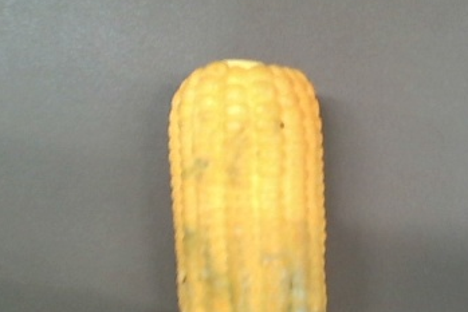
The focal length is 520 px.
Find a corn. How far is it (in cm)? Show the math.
Position in the image: (246, 123)
Endpoints: (178, 271), (324, 265)
Size in pixels = √((324 − 178)² + (271 − 265)²) = 146 px
True size ≈ 4.5 cm
Distance from the camera = focal length × true size ÷ size in pixels = 520 × 4.5 ÷ 146 = 16.0 cm
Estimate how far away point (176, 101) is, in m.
0.160
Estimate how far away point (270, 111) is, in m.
0.150
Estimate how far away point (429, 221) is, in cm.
19.4
